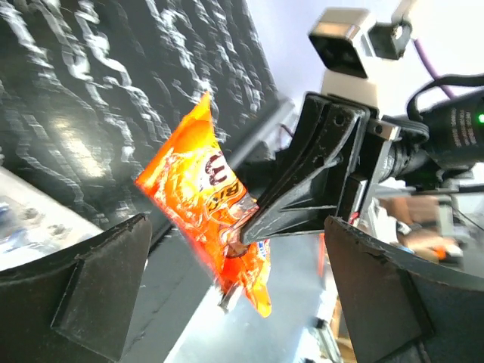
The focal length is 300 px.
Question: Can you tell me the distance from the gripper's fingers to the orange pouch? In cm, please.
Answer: 3.6

